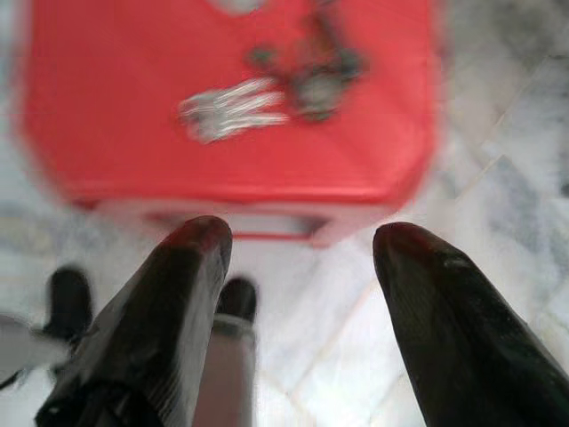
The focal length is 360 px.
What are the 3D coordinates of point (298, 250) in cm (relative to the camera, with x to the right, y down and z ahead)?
(3.2, 7.5, 62.6)

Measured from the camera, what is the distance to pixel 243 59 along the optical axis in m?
0.209

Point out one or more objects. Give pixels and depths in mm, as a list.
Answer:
- keys (212, 116): 207 mm

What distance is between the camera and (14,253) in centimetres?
61.8

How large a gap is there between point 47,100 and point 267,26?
13.7cm

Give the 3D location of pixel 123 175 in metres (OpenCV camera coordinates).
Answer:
(-0.091, -0.019, 0.207)

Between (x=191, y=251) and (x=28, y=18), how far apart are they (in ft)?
0.742

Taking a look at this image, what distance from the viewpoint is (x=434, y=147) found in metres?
0.210

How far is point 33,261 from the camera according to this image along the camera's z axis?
61.8 centimetres

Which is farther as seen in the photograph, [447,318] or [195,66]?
[195,66]

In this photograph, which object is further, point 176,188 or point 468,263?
point 176,188

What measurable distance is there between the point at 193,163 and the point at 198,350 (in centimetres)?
15.2

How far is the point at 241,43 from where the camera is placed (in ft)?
0.688

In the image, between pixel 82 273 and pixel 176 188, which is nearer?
pixel 176 188

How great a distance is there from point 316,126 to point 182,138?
7.8cm

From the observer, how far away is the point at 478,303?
6.0cm

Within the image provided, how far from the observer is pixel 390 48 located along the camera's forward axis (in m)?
0.211

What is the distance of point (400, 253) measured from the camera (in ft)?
0.279
